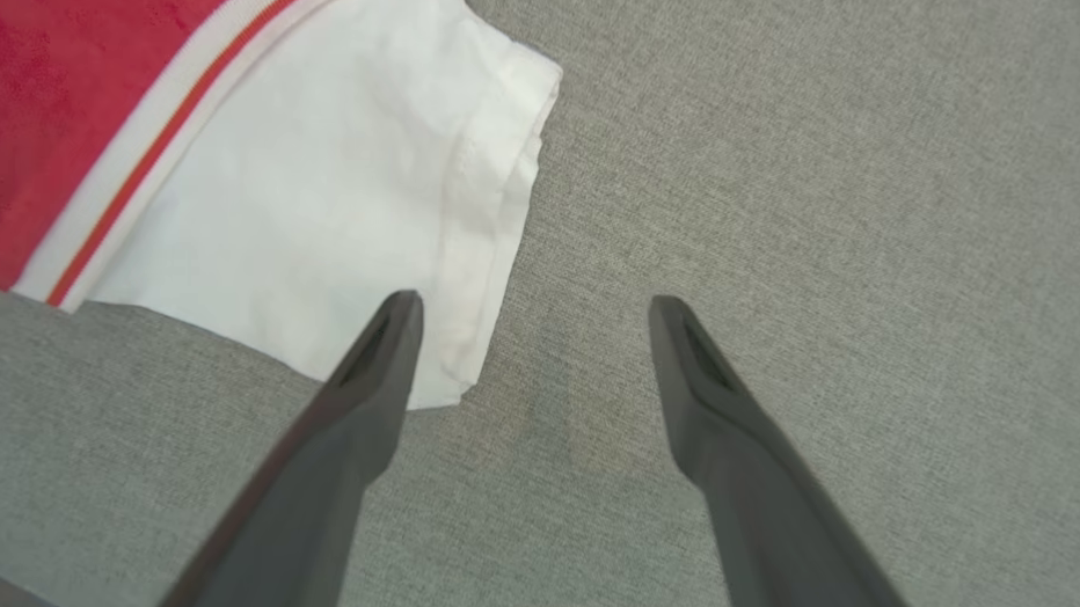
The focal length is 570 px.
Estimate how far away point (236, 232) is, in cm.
16.7
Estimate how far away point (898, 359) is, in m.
0.193
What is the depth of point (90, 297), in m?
0.169
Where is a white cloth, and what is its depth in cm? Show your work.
Position in the image: (341, 198)
Opposite edges: (213, 117), (523, 226)
Apparent size = √((523 − 213)² + (226 − 117)²) = 329 px
Physical size ≈ 9.4 cm
Depth = focal length × physical size / apparent size = 570 × 9.4 / 329 = 16.3 cm
